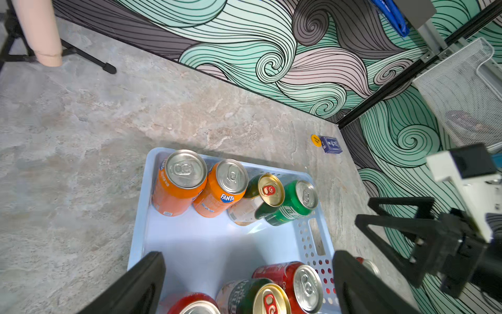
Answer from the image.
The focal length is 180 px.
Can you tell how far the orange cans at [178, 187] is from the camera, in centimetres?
Approx. 21.8 cm
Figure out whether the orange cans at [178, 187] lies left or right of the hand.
Left
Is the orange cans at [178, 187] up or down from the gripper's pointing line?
Down
